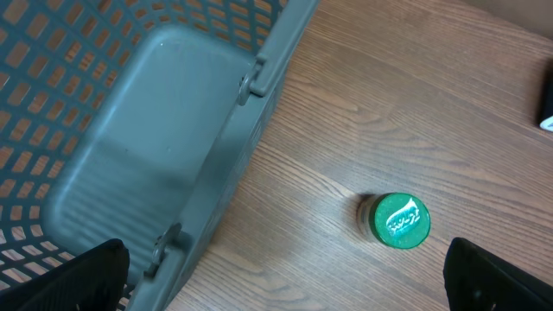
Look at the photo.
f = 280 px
[request] Quick one: depth of the spot at pixel (370, 170)?
Options: 797 mm | 222 mm | 421 mm
[reply] 421 mm
[request] How far is the spot at pixel (278, 192) from the spot at pixel (370, 170)?
Options: 141 mm | 291 mm
[reply] 141 mm
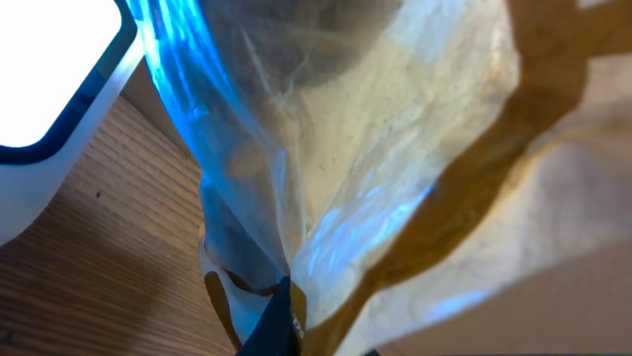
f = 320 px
[request] Quick one: depth of the spot at pixel (61, 277)?
Options: 345 mm | 160 mm
[reply] 160 mm
[request] How far is the spot at pixel (84, 109) from the spot at pixel (303, 295)?
Options: 108 mm | 189 mm | 35 mm | 61 mm
[reply] 108 mm
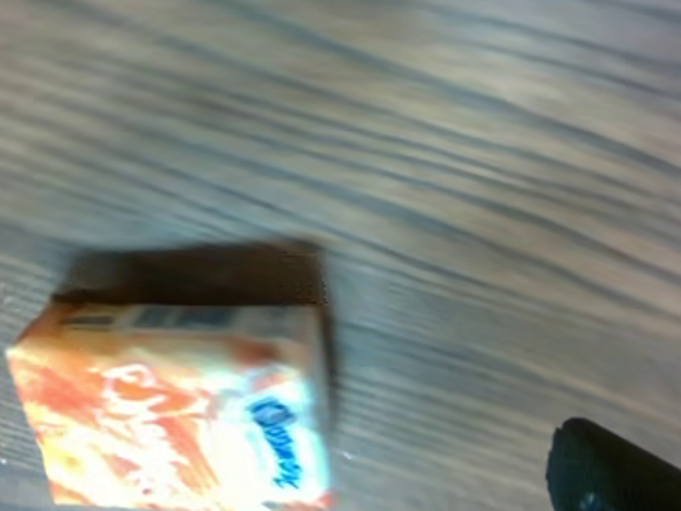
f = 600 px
[request] Quick one: depth of the spot at pixel (600, 15)?
Options: 124 mm | 253 mm | 517 mm
[reply] 124 mm
[request] How far is the spot at pixel (110, 43) from the spot at pixel (237, 313)?
Options: 71 mm | 105 mm
[reply] 71 mm
